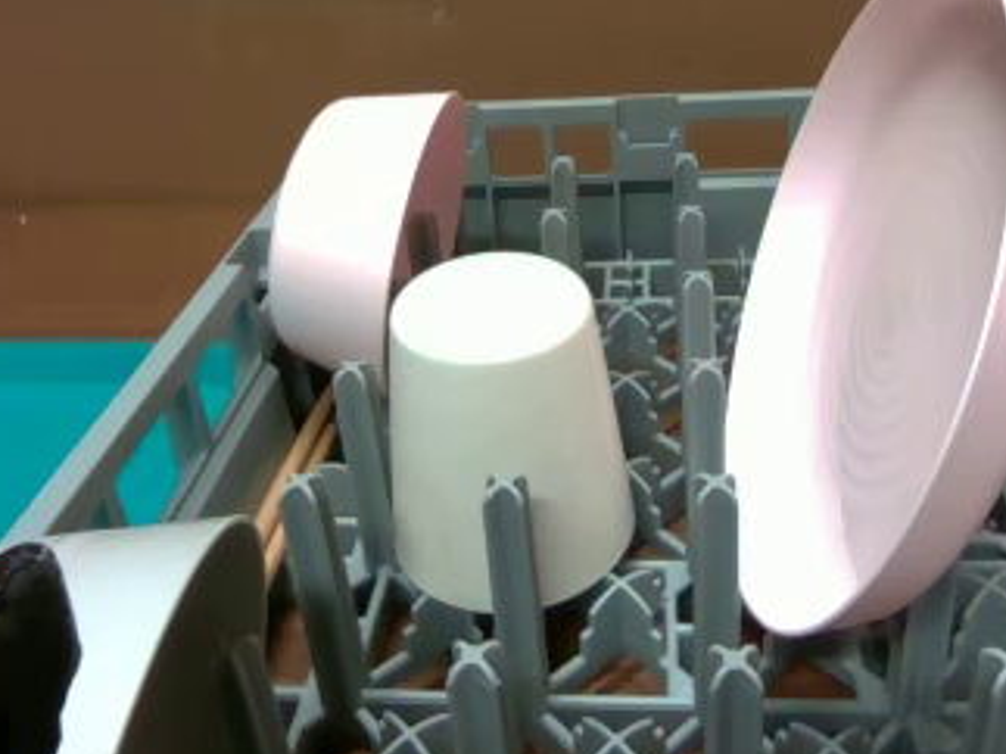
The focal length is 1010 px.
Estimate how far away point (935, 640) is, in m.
0.255
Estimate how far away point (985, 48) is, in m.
0.256
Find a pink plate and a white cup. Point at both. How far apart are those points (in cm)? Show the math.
Pink plate: pixel (901, 331), depth ≈ 28.9 cm
White cup: pixel (506, 419), depth ≈ 26.6 cm
Difference in the image plane ≈ 11.4 cm
Depth difference = 28.9 - 26.6 = 2.3 cm
Straight-line distance = sqrt(difference in the image plane^2 + depth difference^2) = sqrt(11.4^2 + 2.3^2) = 11.6 cm
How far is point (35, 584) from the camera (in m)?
0.089
